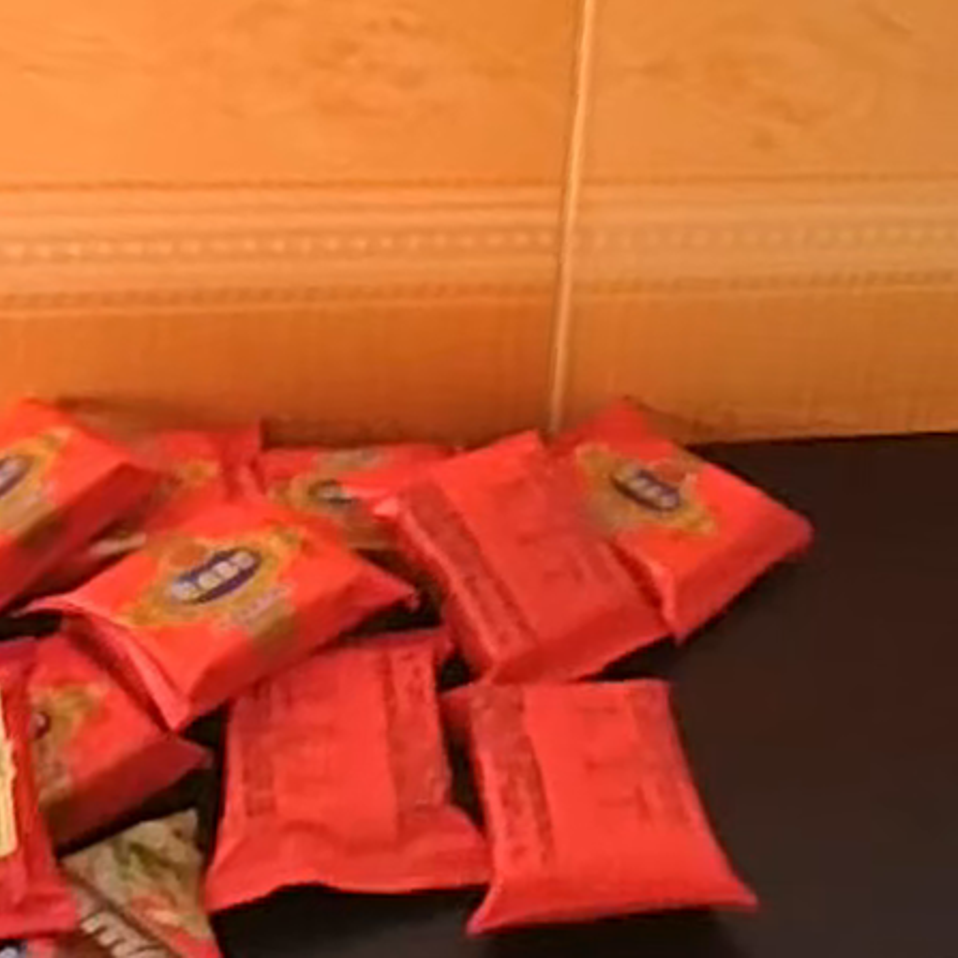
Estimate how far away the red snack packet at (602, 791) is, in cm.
43.9
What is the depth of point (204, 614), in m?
0.457
